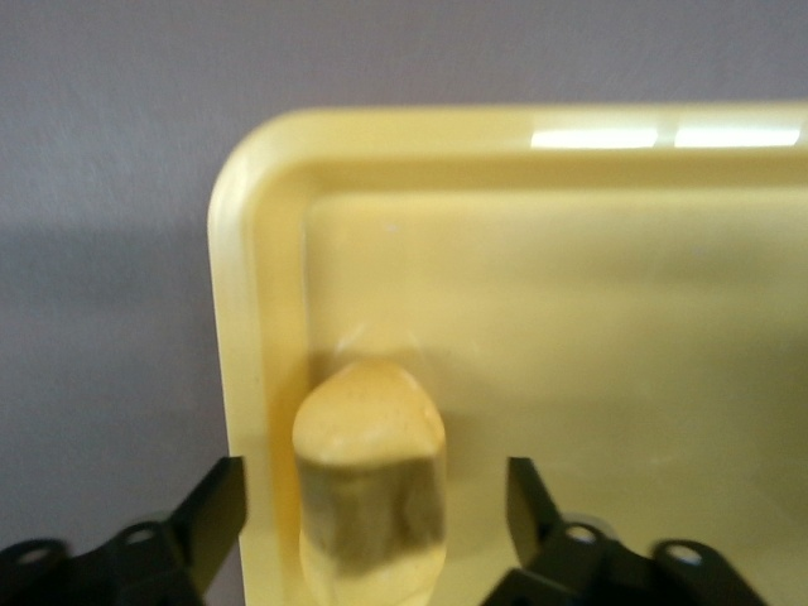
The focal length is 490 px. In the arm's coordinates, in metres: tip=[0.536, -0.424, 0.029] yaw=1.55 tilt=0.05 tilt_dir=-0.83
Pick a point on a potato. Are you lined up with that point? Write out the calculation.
Potato: pixel (369, 469)
Where the gripper would land: (377, 493)
Gap right in the image ~ -0.001 m
Gap up in the image ~ 0.012 m
Image right, in the arm's axes = (cos(yaw), sin(yaw)) = (cos(1.55), sin(1.55)) = (0.021, 1.000)
Image up, in the arm's axes = (-sin(yaw), cos(yaw)) = (-1.000, 0.021)
Move = gap right * image right + gap up * image up = -0.001 * (0.021, 1.000) + 0.012 * (-1.000, 0.021) = (-0.012, -0.001) m
Goal = tip + move = (0.536, -0.424) + (-0.012, -0.001) = (0.524, -0.425) m
Distance to move = sqrt((-0.012)**2 + (-0.001)**2) = 0.012 m
Lined up (within 0.02 m)? 0.012 < 0.02, so yes
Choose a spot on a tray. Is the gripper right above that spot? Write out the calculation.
Tray: pixel (568, 317)
Where the gripper would land: (377, 493)
Gap right in the image ~ 0.073 m
Gap up in the image ~ 0.054 m
Image right, in the arm's axes = (cos(yaw), sin(yaw)) = (cos(1.55), sin(1.55)) = (0.021, 1.000)
Image up, in the arm's axes = (-sin(yaw), cos(yaw)) = (-1.000, 0.021)
Move = gap right * image right + gap up * image up = 0.073 * (0.021, 1.000) + 0.054 * (-1.000, 0.021) = (-0.052, 0.074) m
Goal = tip + move = (0.536, -0.424) + (-0.052, 0.074) = (0.484, -0.350) m
Distance to move = sqrt((-0.052)**2 + 0.074**2) = 0.090 m
Lined up (within 0.02 m)? 0.090 >= 0.02, so no
